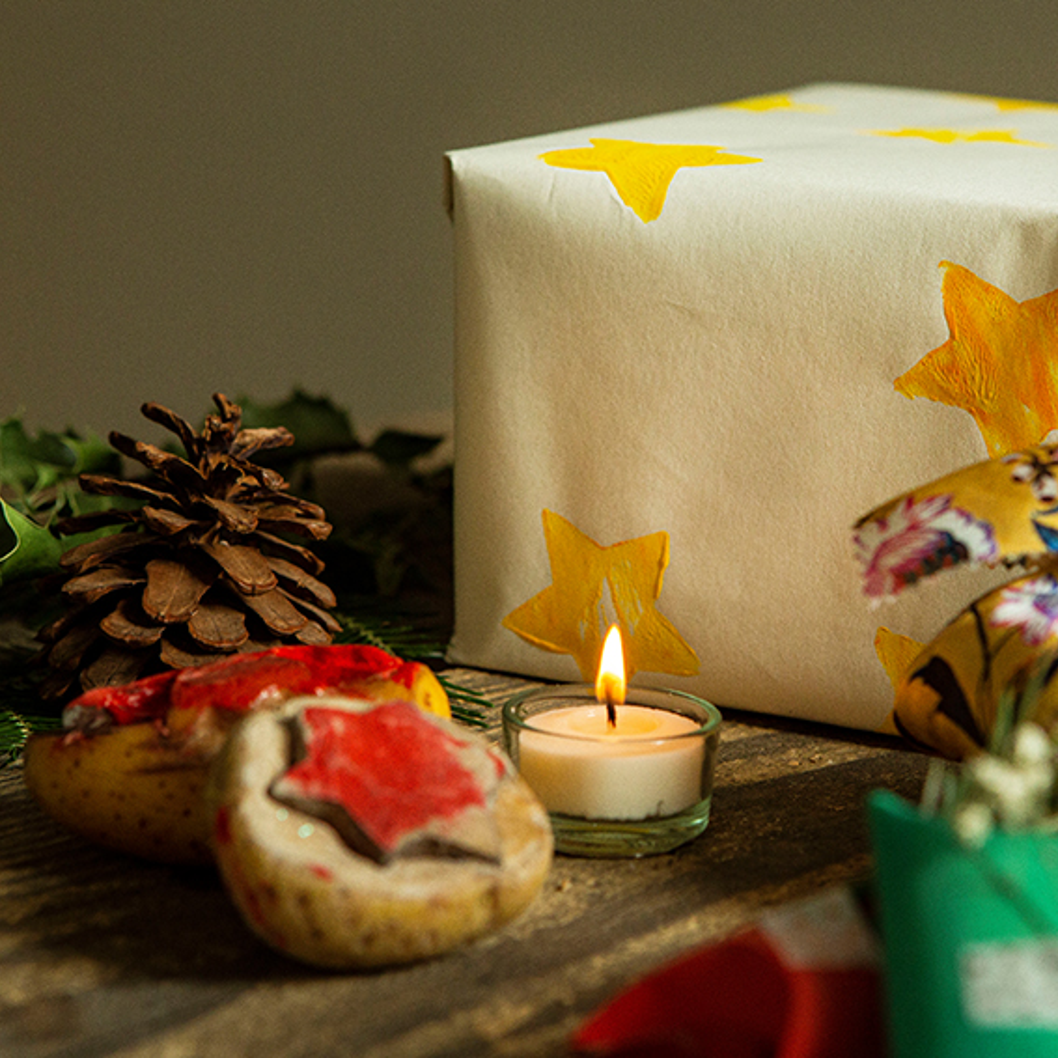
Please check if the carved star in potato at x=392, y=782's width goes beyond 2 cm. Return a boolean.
true
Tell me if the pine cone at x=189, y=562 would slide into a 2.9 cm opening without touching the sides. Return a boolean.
false
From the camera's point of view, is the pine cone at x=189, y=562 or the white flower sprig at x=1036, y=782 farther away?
pine cone
